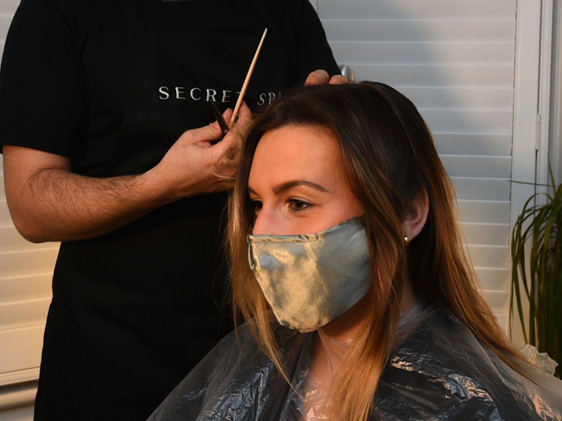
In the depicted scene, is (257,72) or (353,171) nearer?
(353,171)

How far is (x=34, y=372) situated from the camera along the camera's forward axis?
6.68 feet

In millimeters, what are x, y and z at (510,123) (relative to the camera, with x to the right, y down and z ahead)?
(585, -222, 2087)

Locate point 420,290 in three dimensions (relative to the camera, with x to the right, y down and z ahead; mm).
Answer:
(209, 119, 1241)

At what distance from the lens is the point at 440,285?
123 cm

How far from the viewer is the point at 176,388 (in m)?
1.35

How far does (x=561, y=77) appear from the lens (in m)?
2.16

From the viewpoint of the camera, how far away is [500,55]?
6.79 feet

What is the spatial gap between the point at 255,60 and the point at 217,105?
0.24 meters

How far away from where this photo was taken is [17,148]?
4.70 ft

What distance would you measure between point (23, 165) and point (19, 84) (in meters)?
0.14

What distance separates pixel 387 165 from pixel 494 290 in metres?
1.11

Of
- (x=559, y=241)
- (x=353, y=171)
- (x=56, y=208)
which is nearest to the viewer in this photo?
(x=353, y=171)

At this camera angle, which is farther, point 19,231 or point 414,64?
point 414,64

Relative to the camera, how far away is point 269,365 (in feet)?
4.20

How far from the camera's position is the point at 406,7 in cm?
211

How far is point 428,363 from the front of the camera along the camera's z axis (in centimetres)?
112

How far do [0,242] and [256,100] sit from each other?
0.78 metres

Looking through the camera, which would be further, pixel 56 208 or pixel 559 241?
pixel 559 241

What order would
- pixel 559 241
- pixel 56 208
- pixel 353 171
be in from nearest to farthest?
1. pixel 353 171
2. pixel 56 208
3. pixel 559 241

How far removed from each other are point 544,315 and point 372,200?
1.02 metres

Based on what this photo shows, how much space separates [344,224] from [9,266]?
1.11m

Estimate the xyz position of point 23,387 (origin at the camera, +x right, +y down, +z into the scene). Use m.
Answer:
(-0.60, 0.41, 2.04)
